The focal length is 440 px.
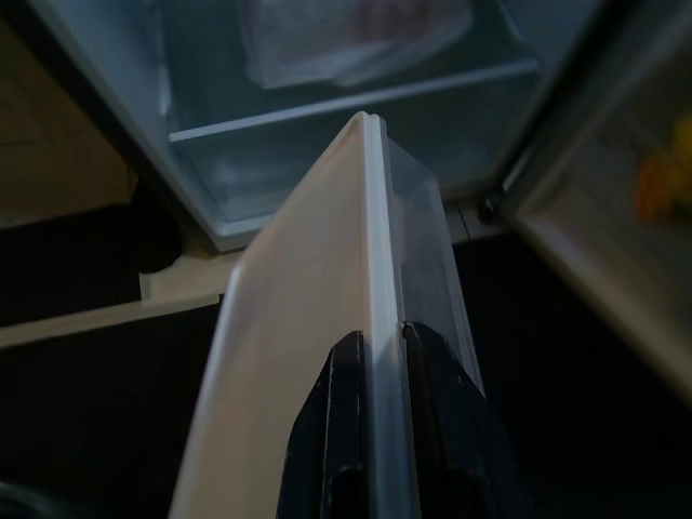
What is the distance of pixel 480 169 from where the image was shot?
685 millimetres

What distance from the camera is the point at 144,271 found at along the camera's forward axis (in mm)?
707

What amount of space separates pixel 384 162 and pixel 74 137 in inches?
33.89

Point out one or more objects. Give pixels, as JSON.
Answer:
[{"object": "flat white plastic container", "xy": [324, 280]}]

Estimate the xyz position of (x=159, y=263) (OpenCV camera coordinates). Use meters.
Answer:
(-0.303, 0.010, 0.710)

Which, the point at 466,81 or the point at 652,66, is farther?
the point at 466,81

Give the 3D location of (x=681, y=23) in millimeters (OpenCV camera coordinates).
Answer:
(256, -178, 330)

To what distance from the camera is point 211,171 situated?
541mm

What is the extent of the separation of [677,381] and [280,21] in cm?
66.8

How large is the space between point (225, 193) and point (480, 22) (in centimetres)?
38.4

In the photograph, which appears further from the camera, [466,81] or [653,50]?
[466,81]

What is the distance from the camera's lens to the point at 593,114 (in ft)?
1.448

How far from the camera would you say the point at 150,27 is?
1.669 feet

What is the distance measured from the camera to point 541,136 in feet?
1.833

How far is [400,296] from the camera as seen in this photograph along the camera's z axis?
0.375 ft

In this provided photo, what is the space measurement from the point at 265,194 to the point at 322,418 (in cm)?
56.8

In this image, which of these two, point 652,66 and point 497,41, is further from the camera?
point 497,41

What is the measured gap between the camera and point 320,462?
0.070 meters
